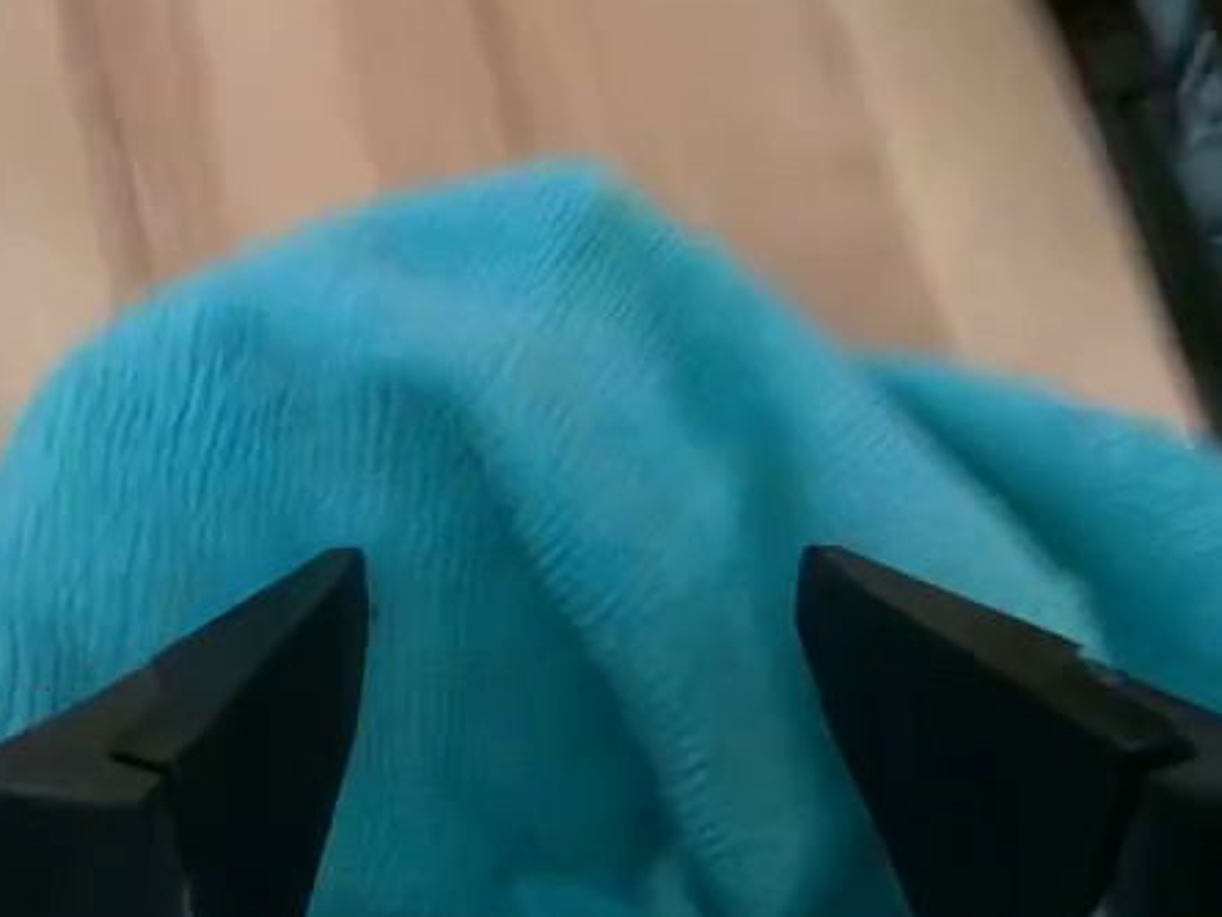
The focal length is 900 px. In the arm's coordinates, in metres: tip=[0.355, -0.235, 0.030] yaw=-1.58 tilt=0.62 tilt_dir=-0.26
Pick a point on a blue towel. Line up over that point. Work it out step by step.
Blue towel: pixel (546, 466)
Going straight down, the gripper lands at: (578, 602)
Gap right in the image ≈ -0.005 m
Gap up in the image ≈ 0.017 m
Image right, in the arm's axes = (cos(yaw), sin(yaw)) = (cos(-1.58), sin(-1.58)) = (-0.009, -1.000)
Image up, in the arm's axes = (-sin(yaw), cos(yaw)) = (1.000, -0.009)
Move = gap right × image right + gap up × image up = -0.005 × (-0.009, -1.000) + 0.017 × (1.000, -0.009) = (0.017, 0.005) m
Goal = tip + move = (0.355, -0.235) + (0.017, 0.005) = (0.372, -0.230) m
Length of the move = √(0.017² + 0.005²) = 0.018 m
Lined up already (within 0.02 m)? 0.018 < 0.02, so yes
